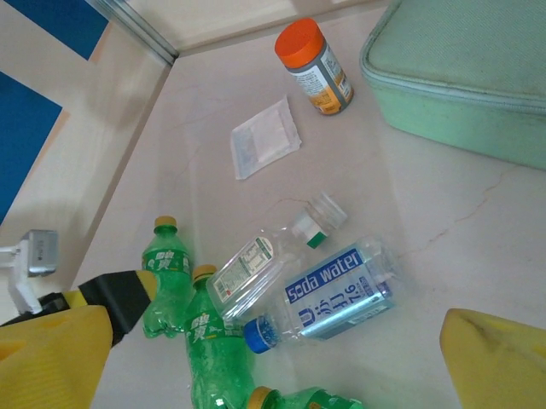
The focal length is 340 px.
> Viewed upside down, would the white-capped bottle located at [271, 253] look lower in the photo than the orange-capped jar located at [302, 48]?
No.
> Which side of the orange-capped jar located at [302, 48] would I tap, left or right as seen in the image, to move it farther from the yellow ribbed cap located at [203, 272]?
Left.
